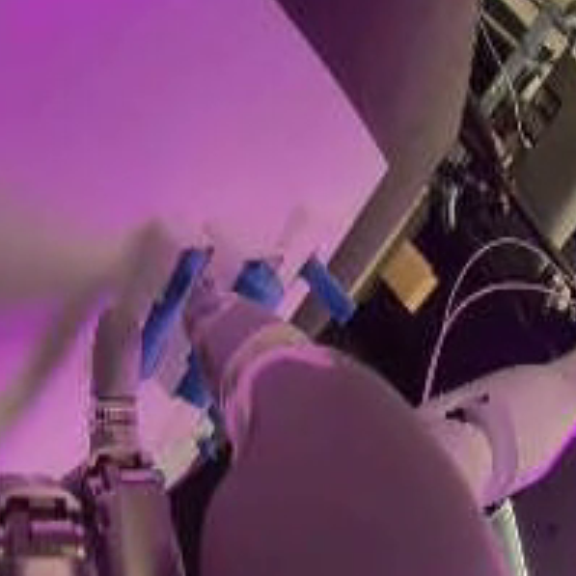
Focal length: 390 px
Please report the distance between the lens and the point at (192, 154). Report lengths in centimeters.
Roughly 11.9 centimeters.
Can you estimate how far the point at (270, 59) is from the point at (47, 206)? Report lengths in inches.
Around 3.1 inches, point to point.
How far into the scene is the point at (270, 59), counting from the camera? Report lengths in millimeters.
Roughly 125 millimeters.
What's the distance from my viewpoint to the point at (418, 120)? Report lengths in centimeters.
Roughly 35.9 centimeters from the viewpoint.
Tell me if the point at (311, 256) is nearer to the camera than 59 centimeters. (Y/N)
Y.
